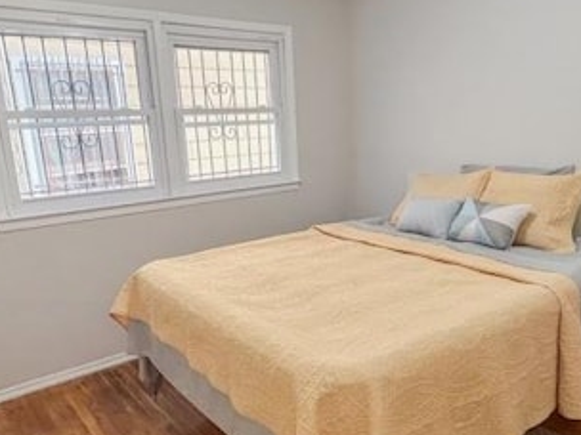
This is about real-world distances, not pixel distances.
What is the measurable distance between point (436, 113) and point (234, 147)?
4.69ft

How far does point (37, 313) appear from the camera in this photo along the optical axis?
284 centimetres

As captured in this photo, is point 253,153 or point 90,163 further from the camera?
point 253,153

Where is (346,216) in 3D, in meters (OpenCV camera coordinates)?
(0.49, 0.00, 4.28)

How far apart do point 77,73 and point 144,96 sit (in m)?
0.38

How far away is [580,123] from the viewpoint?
2.70 m

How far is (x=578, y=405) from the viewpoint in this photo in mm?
1870

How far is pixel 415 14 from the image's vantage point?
349cm

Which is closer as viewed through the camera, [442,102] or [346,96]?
[442,102]

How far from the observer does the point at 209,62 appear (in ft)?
11.4

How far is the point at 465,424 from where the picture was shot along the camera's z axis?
1.56 meters

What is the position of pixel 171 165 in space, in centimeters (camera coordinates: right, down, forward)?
(-75, -32, 325)

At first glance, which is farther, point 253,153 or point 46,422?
point 253,153

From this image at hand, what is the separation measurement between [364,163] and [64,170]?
7.24 ft

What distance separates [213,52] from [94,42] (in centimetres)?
77

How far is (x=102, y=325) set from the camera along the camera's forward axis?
3049 millimetres

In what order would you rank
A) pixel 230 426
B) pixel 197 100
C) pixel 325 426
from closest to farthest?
1. pixel 325 426
2. pixel 230 426
3. pixel 197 100

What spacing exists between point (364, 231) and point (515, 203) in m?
0.82

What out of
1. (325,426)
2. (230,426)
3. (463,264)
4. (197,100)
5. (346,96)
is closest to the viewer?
(325,426)

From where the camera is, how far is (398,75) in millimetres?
3686

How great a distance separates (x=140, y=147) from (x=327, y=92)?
5.08ft

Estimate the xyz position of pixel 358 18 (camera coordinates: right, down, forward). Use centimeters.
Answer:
(53, -151, 395)

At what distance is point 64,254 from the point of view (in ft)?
9.53
